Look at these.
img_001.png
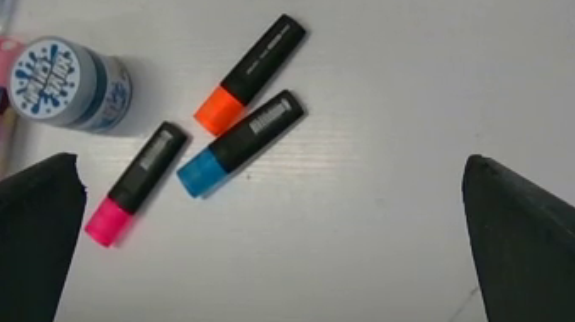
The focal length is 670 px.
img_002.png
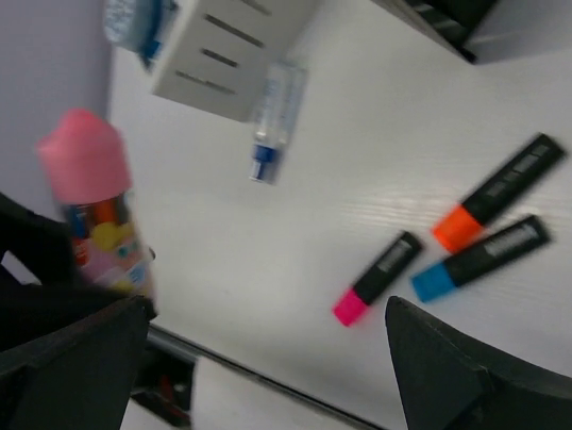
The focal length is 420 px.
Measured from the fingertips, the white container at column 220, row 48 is 36.3 cm away.
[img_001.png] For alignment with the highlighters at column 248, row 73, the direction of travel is left.
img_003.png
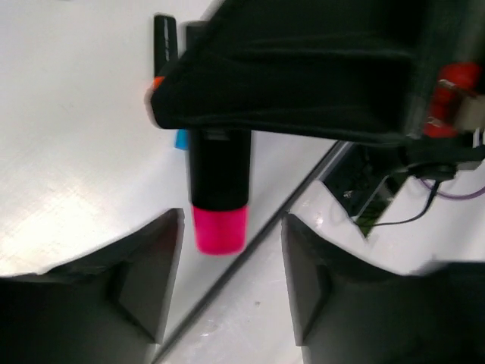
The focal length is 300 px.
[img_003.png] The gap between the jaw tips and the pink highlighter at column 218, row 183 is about 2.9 cm.
